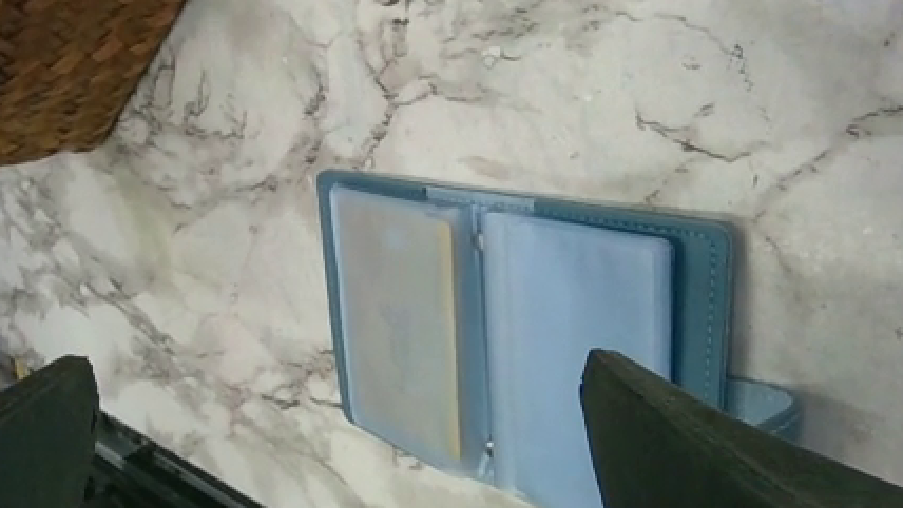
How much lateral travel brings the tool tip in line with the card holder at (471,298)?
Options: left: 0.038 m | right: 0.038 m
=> right: 0.038 m
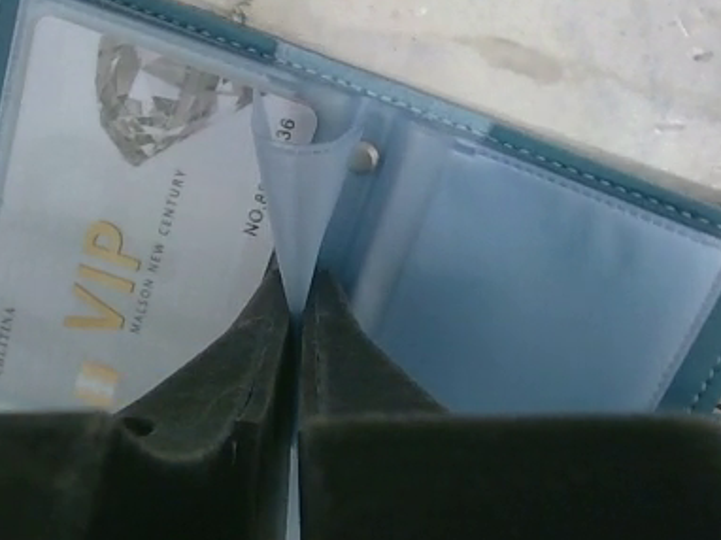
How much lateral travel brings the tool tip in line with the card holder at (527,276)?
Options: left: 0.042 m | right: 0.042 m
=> right: 0.042 m
